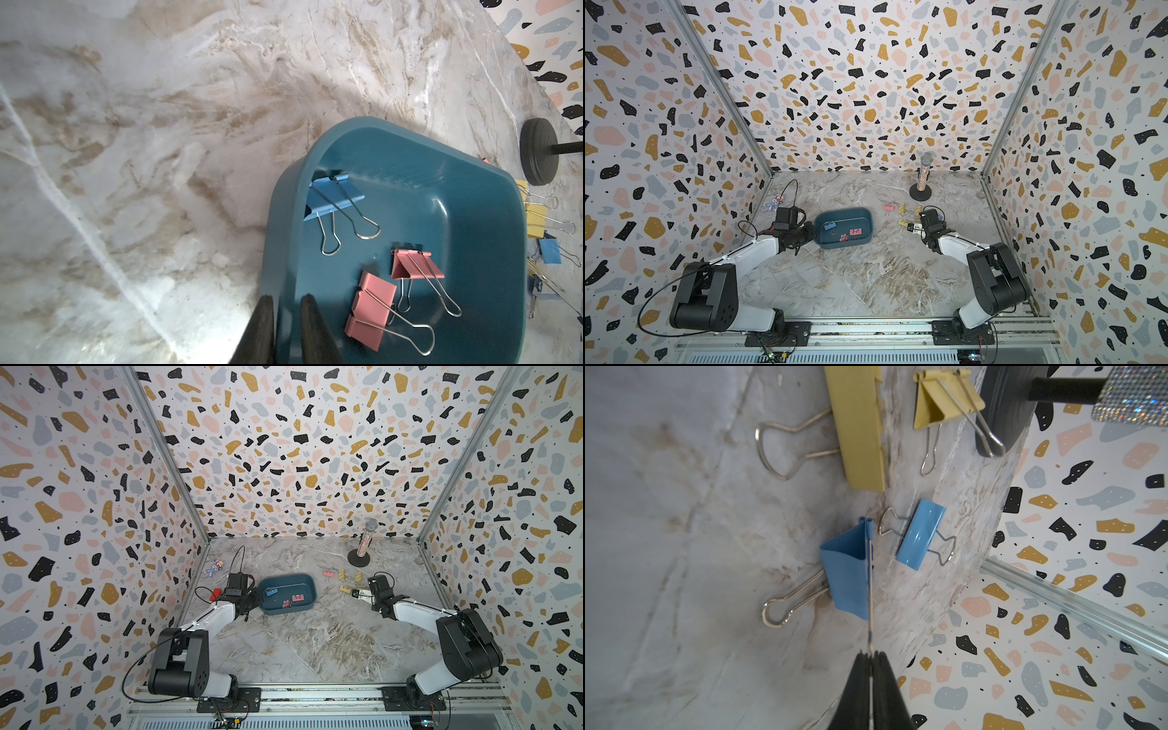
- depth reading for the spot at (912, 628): 285 millimeters
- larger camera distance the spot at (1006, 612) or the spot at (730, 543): the spot at (1006, 612)
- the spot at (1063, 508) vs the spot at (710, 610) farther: the spot at (1063, 508)
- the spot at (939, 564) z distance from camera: 262 millimeters
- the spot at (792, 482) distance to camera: 87 millimeters
